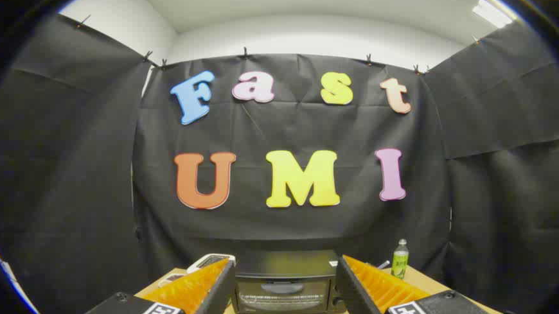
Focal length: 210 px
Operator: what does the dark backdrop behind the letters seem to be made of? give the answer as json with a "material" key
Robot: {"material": "fabric"}
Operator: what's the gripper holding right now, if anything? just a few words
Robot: nothing, it's empty
Operator: Say the depth of the green-labelled bottle at column 400, row 259. Measure in m. Leave out the unit.
Robot: 0.559
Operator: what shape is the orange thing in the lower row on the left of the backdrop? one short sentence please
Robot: it's shaped like a capital letter u.
